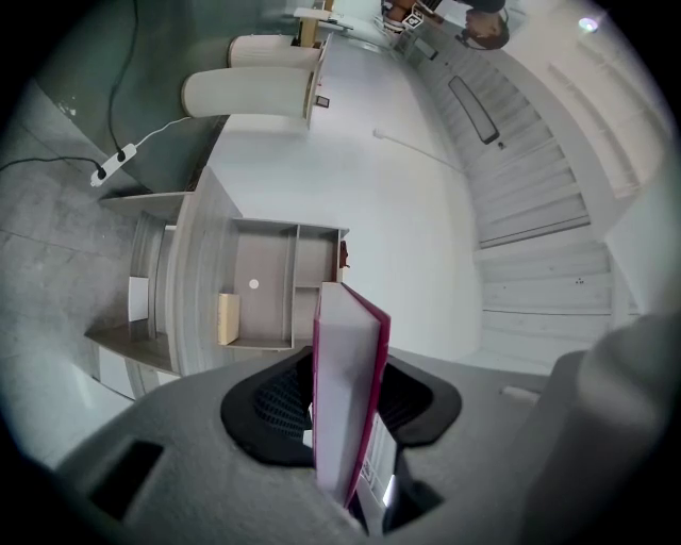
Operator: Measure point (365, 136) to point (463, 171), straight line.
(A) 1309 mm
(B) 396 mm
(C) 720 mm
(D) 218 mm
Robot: (A)
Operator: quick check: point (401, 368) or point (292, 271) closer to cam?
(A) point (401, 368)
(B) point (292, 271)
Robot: (A)
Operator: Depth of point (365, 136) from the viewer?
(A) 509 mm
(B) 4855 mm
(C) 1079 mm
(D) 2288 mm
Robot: (C)
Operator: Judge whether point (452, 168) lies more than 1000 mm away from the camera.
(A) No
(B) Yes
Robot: (B)
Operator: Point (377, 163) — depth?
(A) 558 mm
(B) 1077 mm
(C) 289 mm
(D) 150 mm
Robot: (B)
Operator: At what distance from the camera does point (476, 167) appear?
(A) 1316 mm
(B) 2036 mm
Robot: (A)
